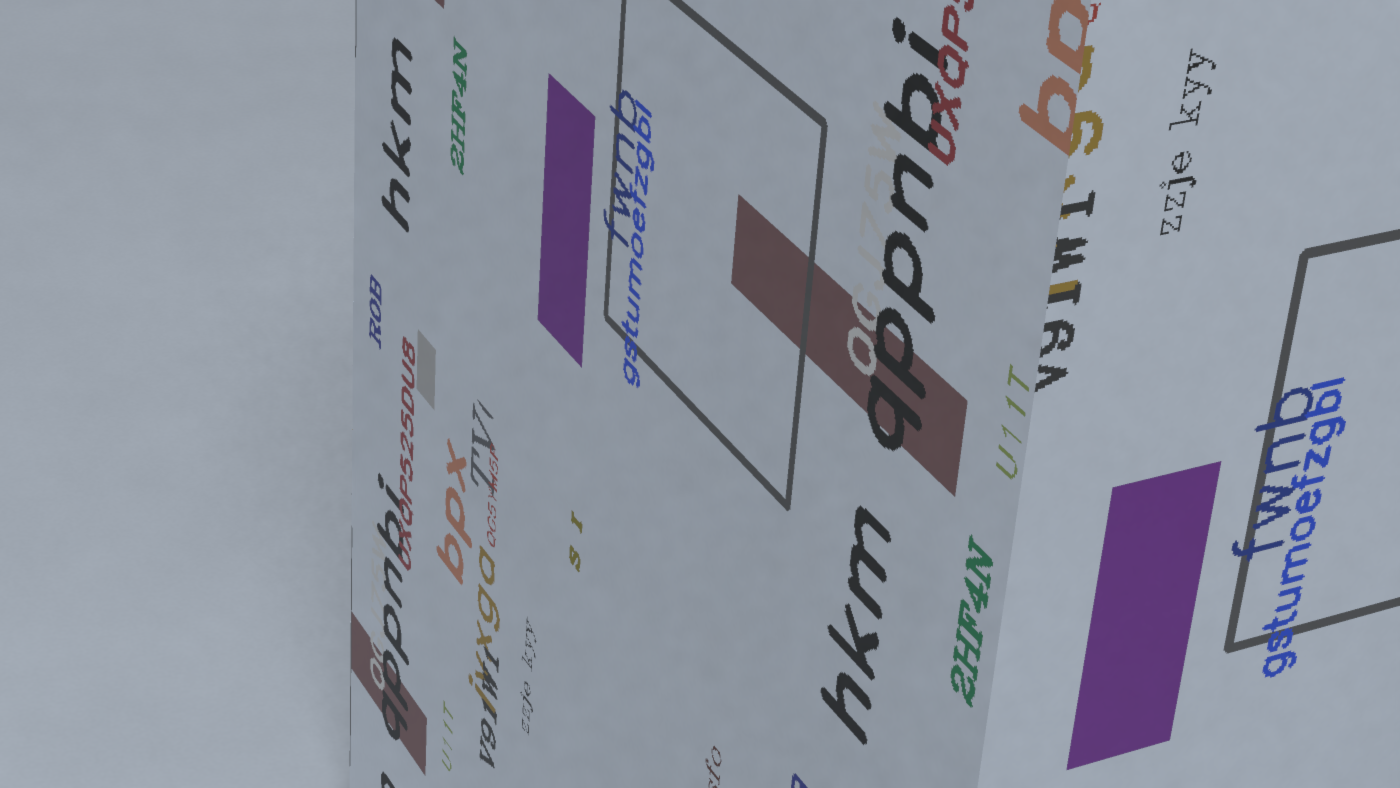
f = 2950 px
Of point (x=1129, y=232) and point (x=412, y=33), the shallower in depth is point (x=1129, y=232).
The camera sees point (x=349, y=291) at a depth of 60.1 cm.
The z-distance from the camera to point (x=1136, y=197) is 24.9 cm.
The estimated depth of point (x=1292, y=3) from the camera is 24.7 cm.
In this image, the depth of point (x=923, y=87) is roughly 26.2 cm.
